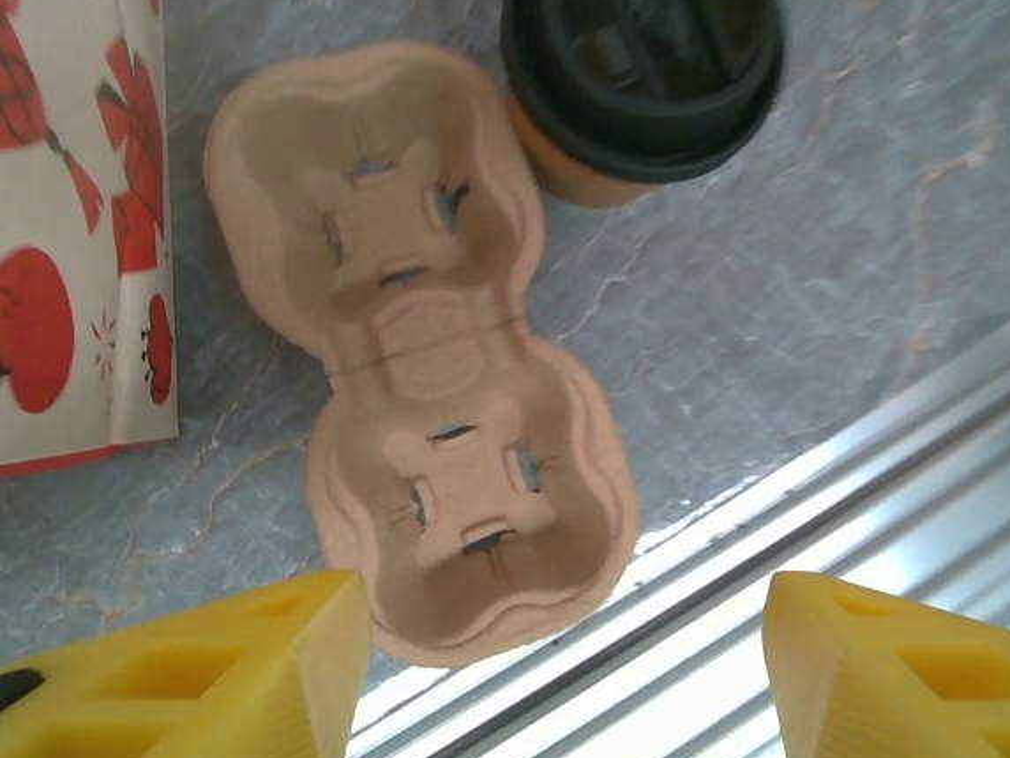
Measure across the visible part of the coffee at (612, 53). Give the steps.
True span ~ 8.4 cm
Edges: (502, 53), (784, 53)
Span in the image = 784 - 502 = 282 px
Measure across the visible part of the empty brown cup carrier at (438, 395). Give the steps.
True span ~ 20.8 cm
Edges: (328, 57), (520, 643)
Span in the image = sqrt((520 - 328)**2 + (643 - 57)**2) = 617 px
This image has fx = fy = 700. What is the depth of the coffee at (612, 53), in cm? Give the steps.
Distance from the camera = focal length * true span / span in the image = 700 * 8.4 / 282 = 20.9 cm
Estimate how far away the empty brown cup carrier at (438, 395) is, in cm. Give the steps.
Distance from the camera = focal length * true span / span in the image = 700 * 20.8 / 617 = 23.6 cm
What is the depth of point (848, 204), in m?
0.316
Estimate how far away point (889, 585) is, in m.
0.300
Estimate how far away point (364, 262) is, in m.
0.275
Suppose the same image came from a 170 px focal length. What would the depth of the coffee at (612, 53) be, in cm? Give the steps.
Distance from the camera = focal length * true span / span in the image = 170 * 8.4 / 282 = 5.1 cm
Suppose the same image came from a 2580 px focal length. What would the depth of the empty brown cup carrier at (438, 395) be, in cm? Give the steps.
Distance from the camera = focal length * true span / span in the image = 2580 * 20.8 / 617 = 87.0 cm
